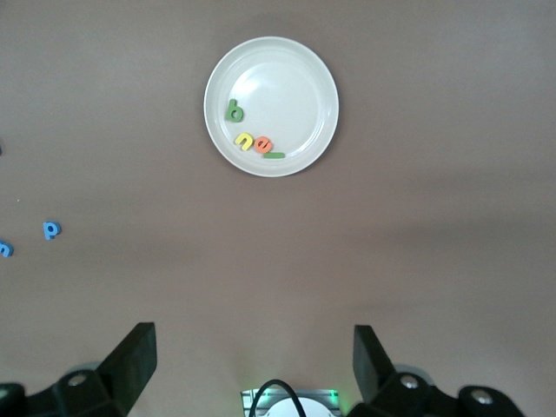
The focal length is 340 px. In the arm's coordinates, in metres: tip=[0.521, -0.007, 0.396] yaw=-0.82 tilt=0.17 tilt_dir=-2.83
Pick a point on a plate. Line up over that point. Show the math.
Plate: at (279, 82)
Spot straight below the gripper: (289, 180)
Error right in the image: about -0.014 m
Error up in the image: about 0.150 m
Image right, in the arm's axes = (cos(yaw), sin(yaw)) = (cos(-0.82), sin(-0.82)) = (0.682, -0.731)
Image up, in the arm's axes = (-sin(yaw), cos(yaw)) = (0.731, 0.682)
Move = error right * image right + error up * image up = -0.014 * (0.682, -0.731) + 0.150 * (0.731, 0.682) = (0.100, 0.113) m
Target = tip + move = (0.521, -0.007) + (0.100, 0.113) = (0.621, 0.106) m
Length of the move = sqrt(0.100^2 + 0.113^2) = 0.151 m
Lined up to begin with (within 0.02 m)? 0.151 >= 0.02, so no
